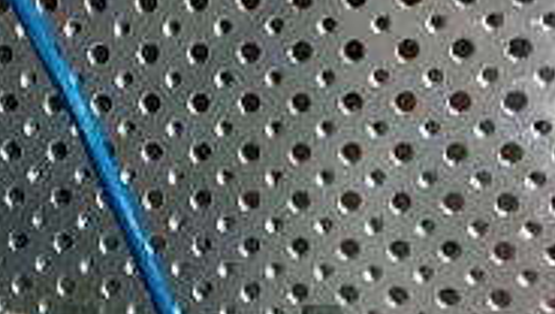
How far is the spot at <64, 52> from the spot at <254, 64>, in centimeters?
Roughly 7.6 cm.
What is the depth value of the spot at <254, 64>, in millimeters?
Roughly 359 mm.
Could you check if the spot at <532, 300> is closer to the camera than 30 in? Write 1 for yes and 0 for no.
1
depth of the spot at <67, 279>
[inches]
Roughly 15.1 in.
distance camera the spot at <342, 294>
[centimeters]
Roughly 38.1 cm.
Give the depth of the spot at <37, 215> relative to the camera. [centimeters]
Roughly 37.9 cm.
